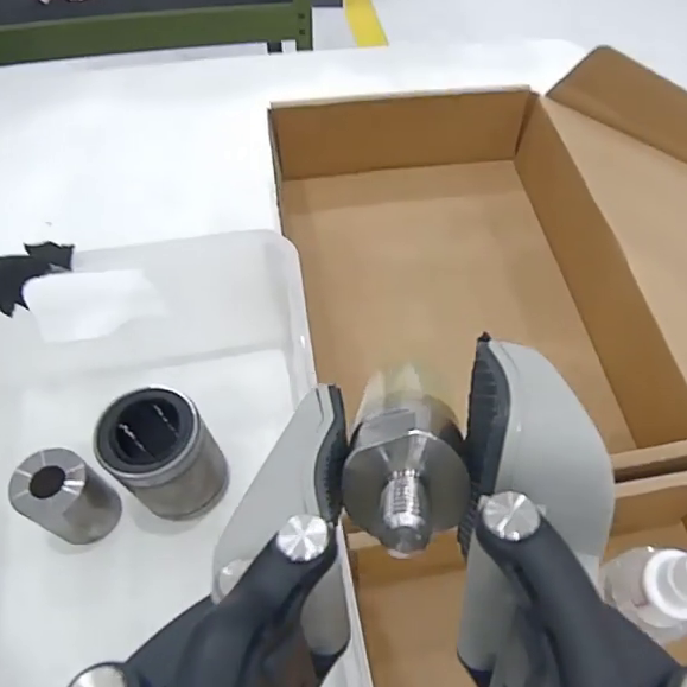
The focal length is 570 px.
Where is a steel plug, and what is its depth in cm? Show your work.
Pixel: (61, 496)
Endpoints: (19, 465), (114, 526)
Size in pixels = sqrt((114 - 19)^2 + (526 - 465)^2) = 113 px
True size: about 5.9 cm
Distance from the camera = focal length * true size / size in pixels = 570 * 5.9 / 113 = 29.8 cm
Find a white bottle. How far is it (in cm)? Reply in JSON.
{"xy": [669, 590], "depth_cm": 20.4}
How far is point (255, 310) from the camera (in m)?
0.358
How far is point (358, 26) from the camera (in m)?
1.729
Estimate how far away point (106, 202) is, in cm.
45.3
